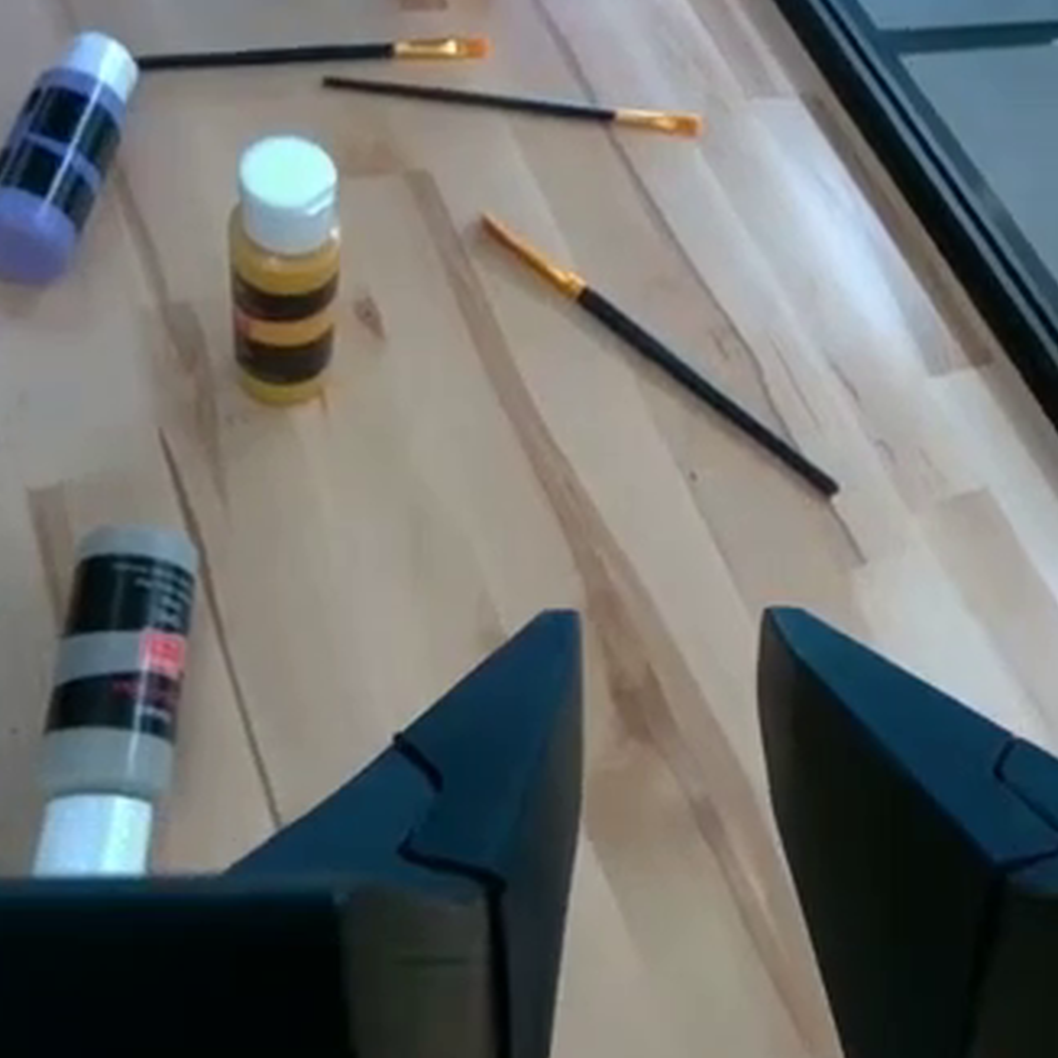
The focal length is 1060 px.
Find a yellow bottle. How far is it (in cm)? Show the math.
Position in the image: (286, 218)
Endpoints: (231, 270), (338, 270)
Span in the image = 338 - 231 = 107 px
True span ≈ 3.2 cm
Distance from the camera = focal length * true span / span in the image = 1060 * 3.2 / 107 = 31.7 cm
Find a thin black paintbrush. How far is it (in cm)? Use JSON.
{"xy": [551, 270], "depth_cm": 42.7}
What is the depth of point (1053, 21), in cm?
224.9
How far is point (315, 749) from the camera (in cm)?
31.8
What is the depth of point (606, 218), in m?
0.458
